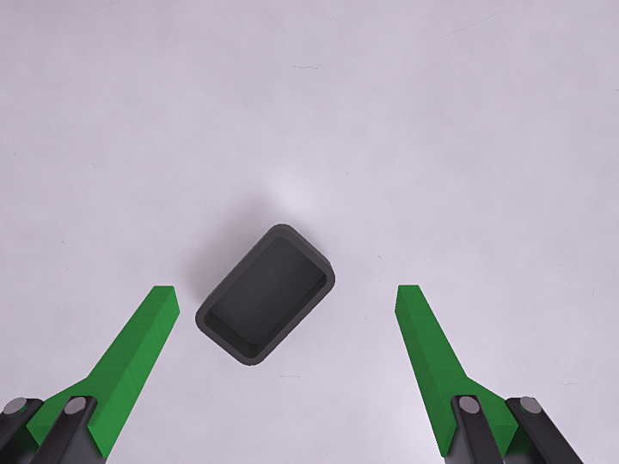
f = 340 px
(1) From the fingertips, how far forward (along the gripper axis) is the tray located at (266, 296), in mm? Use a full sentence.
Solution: Ignoring sideways offset, the tray located at (266, 296) is ahead of the fingertips along the tool axis by 117 mm.
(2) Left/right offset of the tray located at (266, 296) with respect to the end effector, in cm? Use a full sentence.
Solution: The TCP must translate sideways to align with the tray located at (266, 296), by 2.7 cm to the left.
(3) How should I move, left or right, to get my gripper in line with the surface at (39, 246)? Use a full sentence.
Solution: With respect to the fingers, the surface at (39, 246) is located on the left.
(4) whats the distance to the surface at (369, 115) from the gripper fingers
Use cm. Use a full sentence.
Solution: The gap from the gripper tips to the surface at (369, 115) is around 18.5 cm.
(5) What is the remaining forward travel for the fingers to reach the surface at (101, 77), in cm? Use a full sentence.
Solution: The forward offset of the surface at (101, 77) from the gripper's fingertips along the tool axis is 17.1 cm.
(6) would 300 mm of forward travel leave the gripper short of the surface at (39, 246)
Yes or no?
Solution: no
